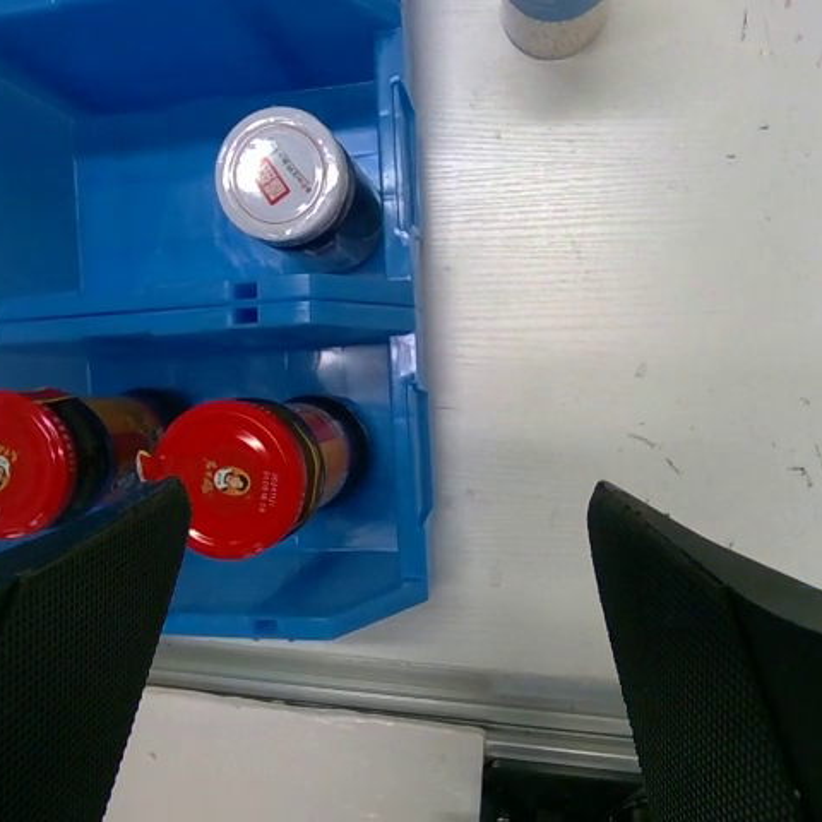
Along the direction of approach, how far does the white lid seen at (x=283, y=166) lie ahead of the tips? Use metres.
Roughly 0.198 m
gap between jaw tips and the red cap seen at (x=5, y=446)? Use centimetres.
Roughly 22.2 cm
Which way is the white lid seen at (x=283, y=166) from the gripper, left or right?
Left
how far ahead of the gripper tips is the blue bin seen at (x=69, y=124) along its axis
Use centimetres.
Roughly 32.4 cm
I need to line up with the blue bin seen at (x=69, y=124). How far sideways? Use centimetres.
21.3 cm to the left
